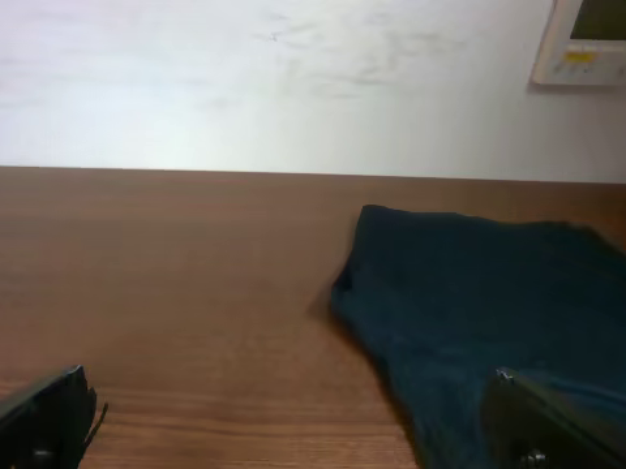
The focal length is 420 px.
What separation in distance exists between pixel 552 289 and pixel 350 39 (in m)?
0.371

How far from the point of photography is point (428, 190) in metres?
0.600

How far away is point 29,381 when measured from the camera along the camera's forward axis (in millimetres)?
283

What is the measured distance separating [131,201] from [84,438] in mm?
473

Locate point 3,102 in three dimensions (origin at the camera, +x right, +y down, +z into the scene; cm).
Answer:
(-41.9, -17.9, 54.0)

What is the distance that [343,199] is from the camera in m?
0.556

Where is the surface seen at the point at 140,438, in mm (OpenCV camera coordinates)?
(-107, 127, 255)

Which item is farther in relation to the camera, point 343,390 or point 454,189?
point 454,189

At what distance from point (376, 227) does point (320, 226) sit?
0.065 m

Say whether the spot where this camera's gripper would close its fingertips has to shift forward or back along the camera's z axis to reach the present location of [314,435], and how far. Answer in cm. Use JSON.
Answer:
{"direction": "forward", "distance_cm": 17.3}

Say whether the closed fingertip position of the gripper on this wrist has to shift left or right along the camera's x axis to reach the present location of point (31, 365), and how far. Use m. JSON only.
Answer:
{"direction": "left", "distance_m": 0.199}

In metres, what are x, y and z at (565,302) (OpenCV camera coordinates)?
(0.224, 0.061, 0.389)

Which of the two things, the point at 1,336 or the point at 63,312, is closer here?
the point at 1,336

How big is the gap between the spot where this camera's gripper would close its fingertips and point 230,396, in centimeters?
21.3

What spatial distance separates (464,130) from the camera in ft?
2.017

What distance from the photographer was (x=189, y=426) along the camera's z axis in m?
0.265

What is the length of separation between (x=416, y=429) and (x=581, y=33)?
0.554m

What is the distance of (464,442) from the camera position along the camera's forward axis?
24.7 cm

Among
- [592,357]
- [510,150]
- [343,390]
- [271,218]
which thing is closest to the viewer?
[343,390]

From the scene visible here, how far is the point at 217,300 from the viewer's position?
0.371 m

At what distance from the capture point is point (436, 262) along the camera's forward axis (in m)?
0.430

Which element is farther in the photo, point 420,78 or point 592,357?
point 420,78

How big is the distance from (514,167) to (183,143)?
1.608 feet

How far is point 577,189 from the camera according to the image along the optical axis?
2.121ft

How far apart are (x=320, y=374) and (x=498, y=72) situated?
0.481 metres

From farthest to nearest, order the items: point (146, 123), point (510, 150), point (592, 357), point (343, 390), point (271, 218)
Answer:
point (510, 150) > point (146, 123) > point (271, 218) > point (592, 357) > point (343, 390)

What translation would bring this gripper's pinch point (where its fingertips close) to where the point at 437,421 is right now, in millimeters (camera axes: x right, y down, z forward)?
(82, 80, 168)
